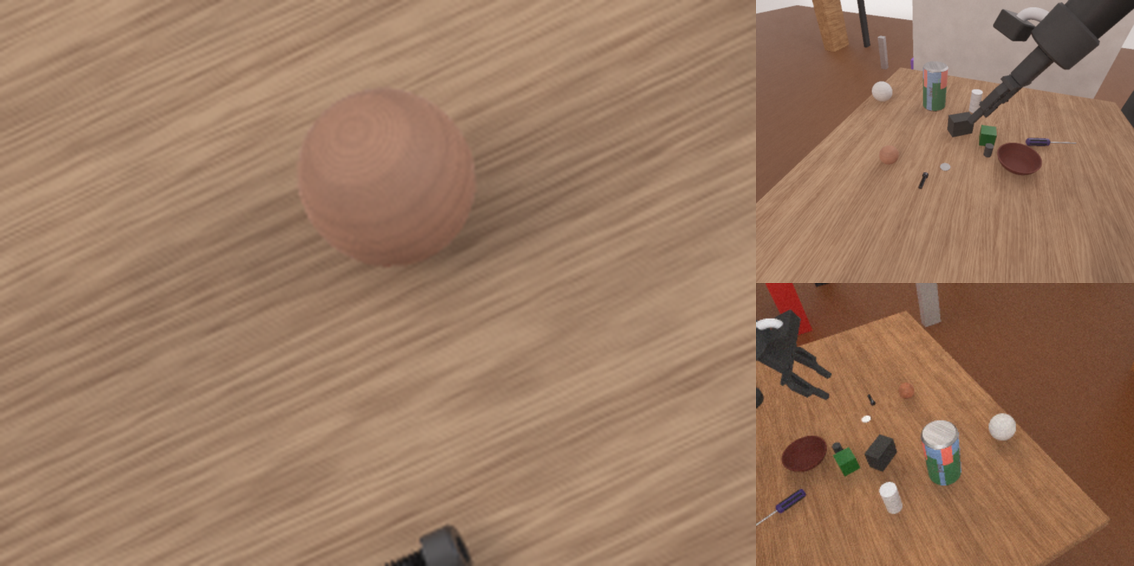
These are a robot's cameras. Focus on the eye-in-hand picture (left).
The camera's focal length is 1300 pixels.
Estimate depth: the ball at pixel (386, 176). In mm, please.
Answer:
287
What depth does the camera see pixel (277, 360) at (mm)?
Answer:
321
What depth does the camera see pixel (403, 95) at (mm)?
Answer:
298
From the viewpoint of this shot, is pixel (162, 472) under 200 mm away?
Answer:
no
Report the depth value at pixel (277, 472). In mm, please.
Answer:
307
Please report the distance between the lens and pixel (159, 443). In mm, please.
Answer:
323
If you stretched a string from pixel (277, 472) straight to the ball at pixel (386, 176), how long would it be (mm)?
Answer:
74
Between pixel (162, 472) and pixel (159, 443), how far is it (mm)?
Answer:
7
